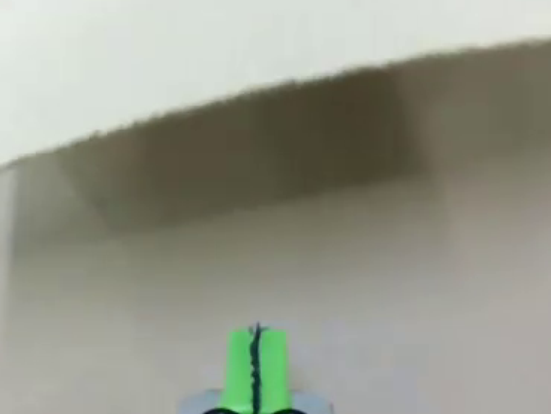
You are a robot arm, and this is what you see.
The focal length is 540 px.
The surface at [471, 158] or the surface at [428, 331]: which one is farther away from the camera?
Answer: The surface at [471, 158]
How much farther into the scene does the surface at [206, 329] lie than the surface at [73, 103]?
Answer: 7.3 centimeters
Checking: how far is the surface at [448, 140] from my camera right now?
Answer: 27.3 centimeters
